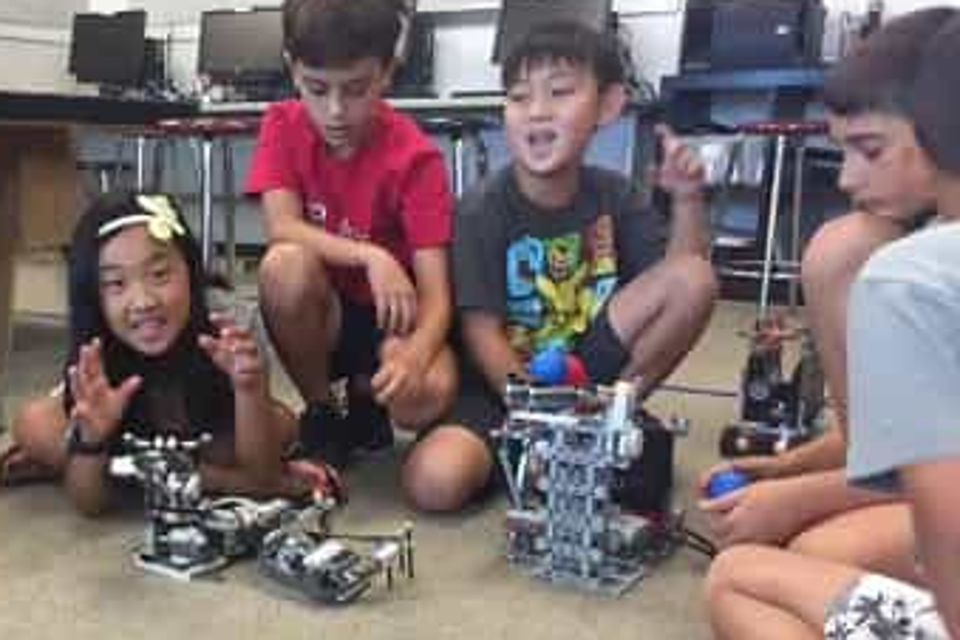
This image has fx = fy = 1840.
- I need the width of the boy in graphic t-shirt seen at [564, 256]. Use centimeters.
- Roughly 40.4 cm.
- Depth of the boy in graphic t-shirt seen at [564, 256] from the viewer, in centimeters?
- Roughly 281.1 cm.
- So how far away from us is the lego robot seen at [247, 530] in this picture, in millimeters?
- Roughly 2449 mm.
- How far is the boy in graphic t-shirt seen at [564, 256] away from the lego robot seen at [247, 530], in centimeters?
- Roughly 72.2 cm.
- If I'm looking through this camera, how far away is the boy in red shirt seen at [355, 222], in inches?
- Roughly 114.3 in.
